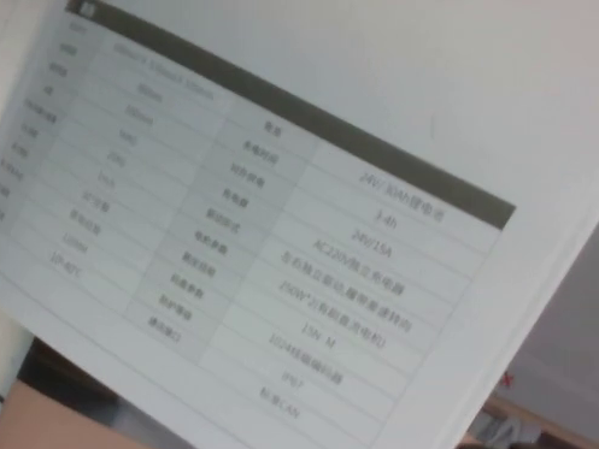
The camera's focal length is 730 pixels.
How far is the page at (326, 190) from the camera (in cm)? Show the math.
Real size: about 19.8 cm
Endpoints: (57, 21), (533, 320)
Apparent size = sqrt((533 - 57)^2 + (320 - 21)^2) = 562 px
Depth = focal length * real size / apparent size = 730 * 19.8 / 562 = 25.7 cm
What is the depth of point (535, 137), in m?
0.216
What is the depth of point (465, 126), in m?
0.222
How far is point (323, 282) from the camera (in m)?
0.234
